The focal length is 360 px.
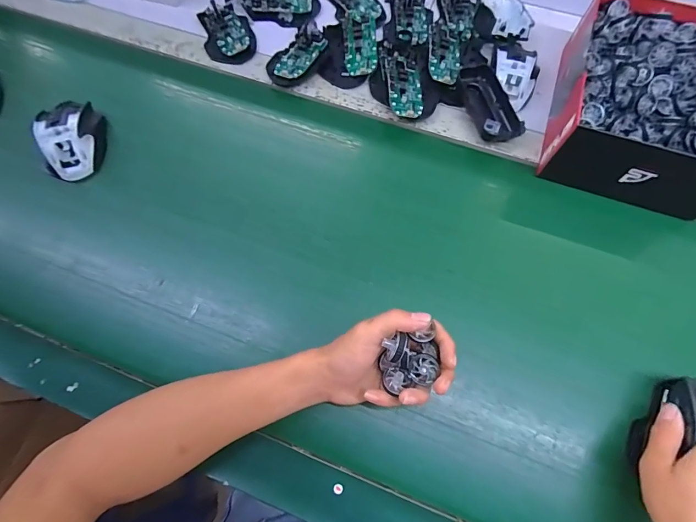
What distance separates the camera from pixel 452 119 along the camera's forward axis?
1.588 ft

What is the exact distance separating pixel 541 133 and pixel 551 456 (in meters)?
0.38

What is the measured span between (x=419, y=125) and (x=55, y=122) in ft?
1.48

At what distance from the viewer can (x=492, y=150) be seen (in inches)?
18.44

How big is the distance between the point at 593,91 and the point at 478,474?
461 millimetres

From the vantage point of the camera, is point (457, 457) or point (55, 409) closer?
point (457, 457)

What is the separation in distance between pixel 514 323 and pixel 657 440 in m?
0.28

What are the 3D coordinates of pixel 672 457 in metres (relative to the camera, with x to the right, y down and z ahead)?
(0.267, 0.162, 0.298)

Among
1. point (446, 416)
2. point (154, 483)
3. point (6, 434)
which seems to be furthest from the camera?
point (6, 434)

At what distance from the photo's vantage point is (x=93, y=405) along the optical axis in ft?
1.21

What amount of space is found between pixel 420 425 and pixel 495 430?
2.80 inches

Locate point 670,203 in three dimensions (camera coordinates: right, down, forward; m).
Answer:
(0.370, -0.066, 0.414)

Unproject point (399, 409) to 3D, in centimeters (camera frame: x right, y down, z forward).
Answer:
(5.2, 14.8, 36.1)

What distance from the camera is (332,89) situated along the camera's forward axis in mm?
511

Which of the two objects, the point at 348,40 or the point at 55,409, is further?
the point at 348,40

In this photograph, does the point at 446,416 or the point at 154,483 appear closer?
the point at 154,483

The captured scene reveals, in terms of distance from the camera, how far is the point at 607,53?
0.44 m

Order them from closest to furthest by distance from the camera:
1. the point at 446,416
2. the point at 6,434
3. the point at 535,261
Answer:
the point at 446,416
the point at 6,434
the point at 535,261

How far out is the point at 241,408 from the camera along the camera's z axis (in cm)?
31.6

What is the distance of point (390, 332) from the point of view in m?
0.31

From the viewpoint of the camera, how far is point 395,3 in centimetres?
55.5

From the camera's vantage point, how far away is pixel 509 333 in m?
0.59

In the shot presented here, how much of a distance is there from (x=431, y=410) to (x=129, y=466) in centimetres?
26.3
